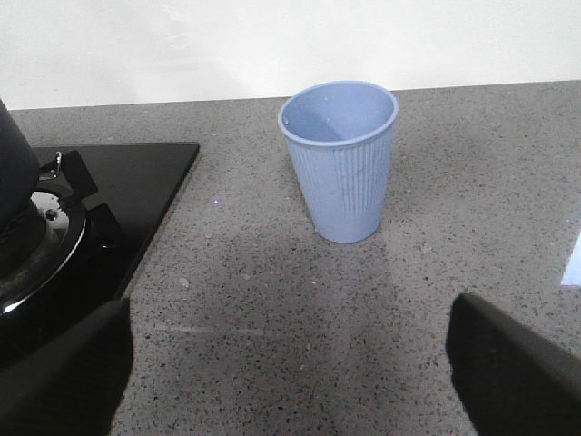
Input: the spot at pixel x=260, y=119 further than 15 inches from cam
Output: yep
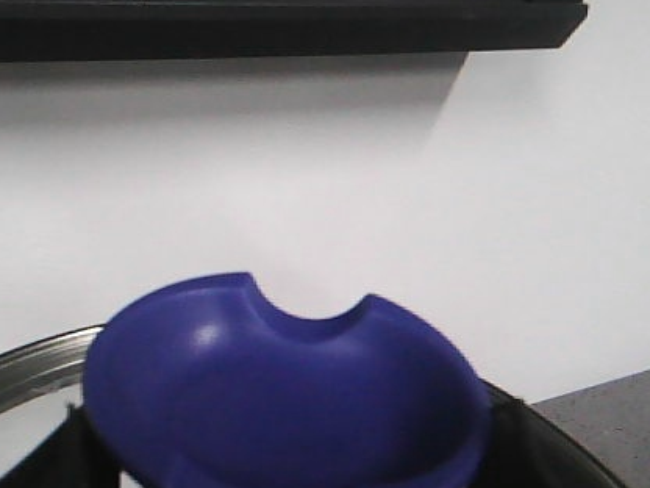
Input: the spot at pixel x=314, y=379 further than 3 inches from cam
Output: yep
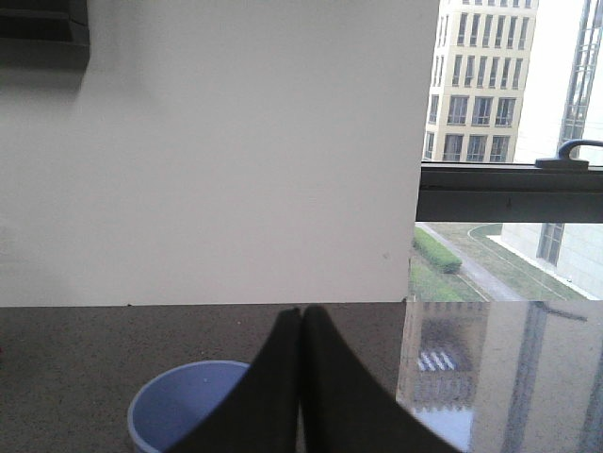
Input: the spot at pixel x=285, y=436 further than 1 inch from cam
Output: yep
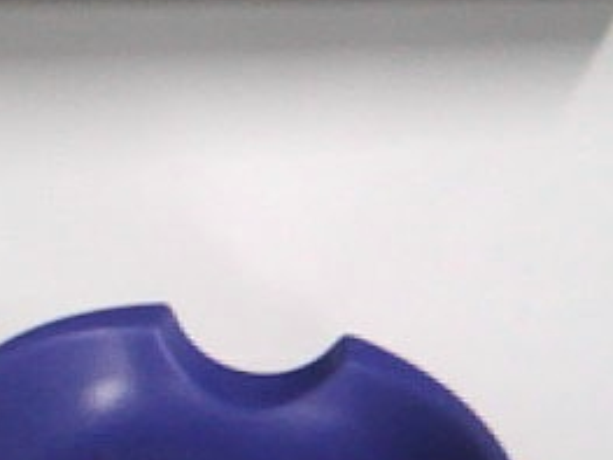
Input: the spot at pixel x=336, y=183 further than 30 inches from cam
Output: nope
